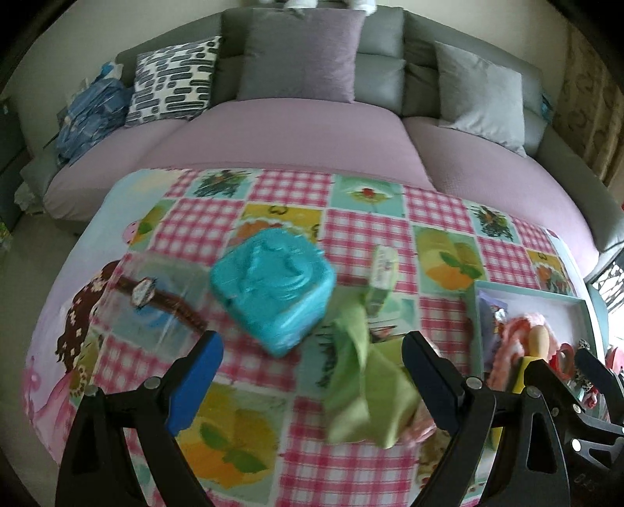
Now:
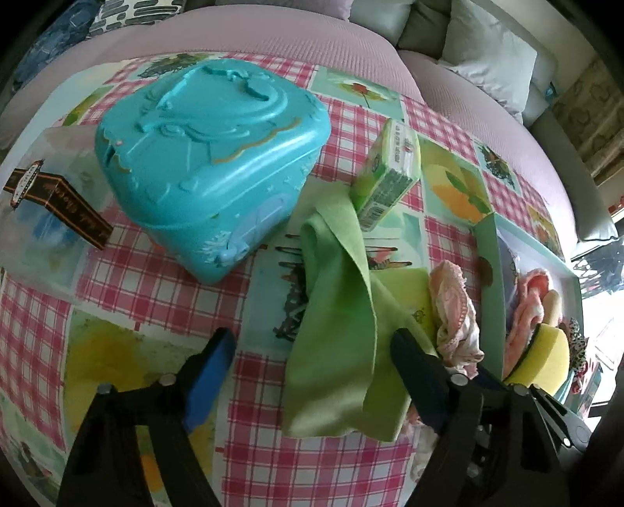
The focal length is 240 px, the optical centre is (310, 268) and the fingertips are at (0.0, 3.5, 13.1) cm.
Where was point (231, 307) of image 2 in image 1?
[291, 371]
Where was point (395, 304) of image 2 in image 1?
[384, 363]
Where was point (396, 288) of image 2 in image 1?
[387, 353]
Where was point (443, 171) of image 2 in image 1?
[437, 253]
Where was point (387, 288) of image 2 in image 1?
[380, 354]
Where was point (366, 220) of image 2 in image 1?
[372, 311]
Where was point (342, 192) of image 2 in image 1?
[354, 298]
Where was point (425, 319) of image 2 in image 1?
[406, 370]
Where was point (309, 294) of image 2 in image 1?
[336, 361]
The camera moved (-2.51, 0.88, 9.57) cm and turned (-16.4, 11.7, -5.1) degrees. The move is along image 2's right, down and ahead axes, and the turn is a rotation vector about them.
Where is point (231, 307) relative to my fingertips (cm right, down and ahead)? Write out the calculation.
Same point in image 1: (291, 371)
Lens distortion: too large to triangulate
Depth by eye ≈ 12.6 cm
Right of the camera ≈ -4.4 cm
Down from the camera ≈ 2.1 cm
Offset = (right, down, depth) − fingertips = (-4.4, 2.1, 12.6) − (0.0, 3.5, 13.1) = (-4.4, -1.4, -0.5) cm
Is that point where the fingertips would close? maybe
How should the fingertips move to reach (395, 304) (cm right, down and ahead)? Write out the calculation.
Same point in image 1: (384, 363)
Lens distortion: small
Without the rotation = (384, 363) rotated by (16.4, -11.7, 5.1) degrees = (325, 291)
Parallax in x = 325 − 395 = -70 px
Pixels from centre = 325 − 310 = 15 px
Depth = (focal length × move right − pixels from centre × move ahead) / parallax = (240 × (-2.51) − 15 × 9.57) / (-70) = (-602.4 − 143.55) / (-70) = -745.95 / (-70) = 10.7 cm
Right of the camera ≈ 4.0 cm
Down from the camera ≈ 1.7 cm
Offset = (right, down, depth) − fingertips = (4.0, 1.7, 10.7) − (0.0, 3.5, 13.1) = (4.0, -1.8, -2.4) cm
Is that point where the fingertips would close? no
